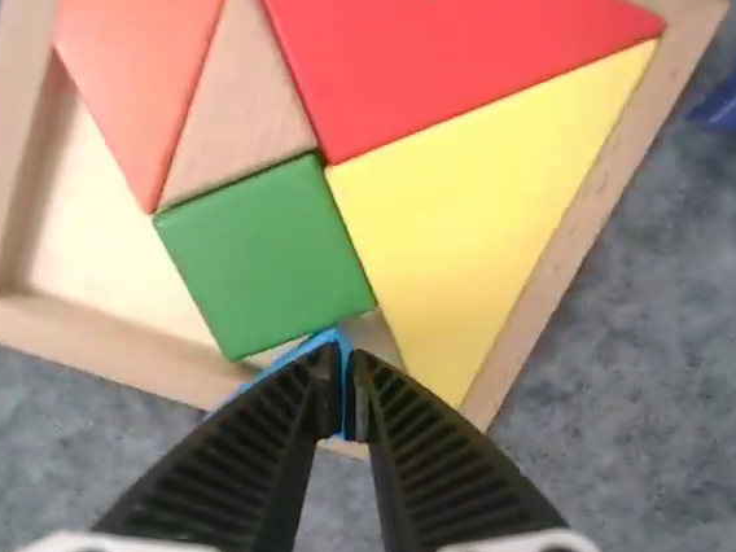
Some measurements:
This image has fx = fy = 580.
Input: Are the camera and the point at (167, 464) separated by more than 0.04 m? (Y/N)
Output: Y
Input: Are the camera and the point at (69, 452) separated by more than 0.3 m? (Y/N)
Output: N
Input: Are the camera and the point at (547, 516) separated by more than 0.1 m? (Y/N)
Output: N
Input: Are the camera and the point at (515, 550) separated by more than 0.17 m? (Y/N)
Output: N
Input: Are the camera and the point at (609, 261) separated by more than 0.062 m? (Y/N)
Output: Y
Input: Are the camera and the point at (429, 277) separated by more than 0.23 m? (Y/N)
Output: N
